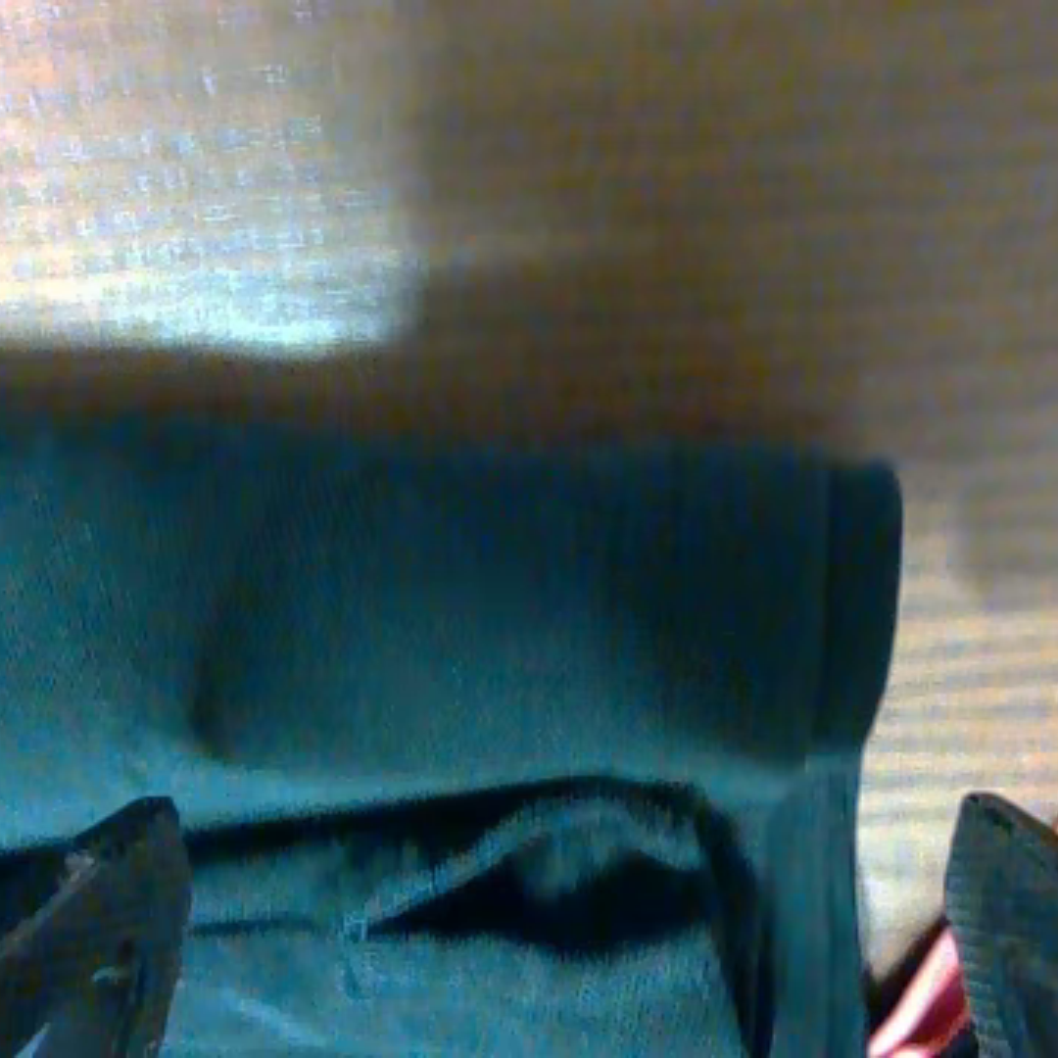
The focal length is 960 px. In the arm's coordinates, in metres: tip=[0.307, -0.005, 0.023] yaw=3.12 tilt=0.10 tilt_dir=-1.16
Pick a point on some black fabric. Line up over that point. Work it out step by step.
Black fabric: at (483, 677)
Going straight down, the gripper lands at: (570, 735)
Offset right in the image ≈ -0.011 m
Offset up in the image ≈ 0.008 m
Image right, in the arm's axes = (cos(yaw), sin(yaw)) = (cos(3.12), sin(3.12)) = (-1.000, 0.022)
Image up, in the arm's axes = (-sin(yaw), cos(yaw)) = (-0.022, -1.000)
Move = offset right · image right + offset up · image up = -0.011 · (-1.000, 0.022) + 0.008 · (-0.022, -1.000) = (0.011, -0.008) m
Goal = tip + move = (0.307, -0.005) + (0.011, -0.008) = (0.318, -0.013) m
Length of the move = √(0.011² + (-0.008)²) = 0.014 m
Lined up before moving (within 0.02 m)? 0.014 < 0.02, so yes
